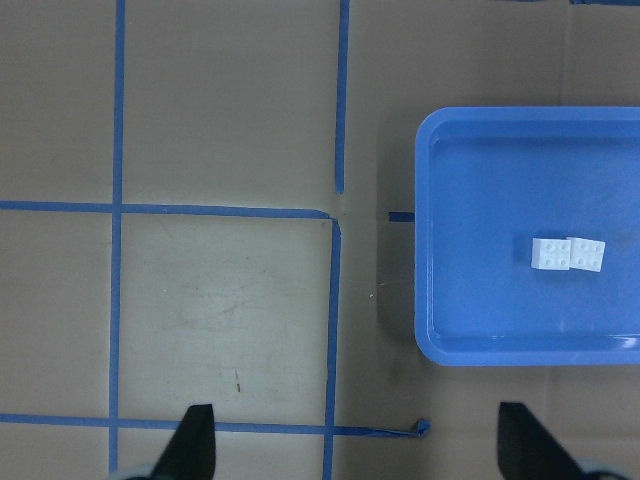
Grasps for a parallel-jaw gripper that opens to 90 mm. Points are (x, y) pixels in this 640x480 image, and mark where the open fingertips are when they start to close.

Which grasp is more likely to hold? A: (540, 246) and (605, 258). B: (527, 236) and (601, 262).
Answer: B

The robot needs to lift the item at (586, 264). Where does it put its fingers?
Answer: [[562, 277], [566, 227]]

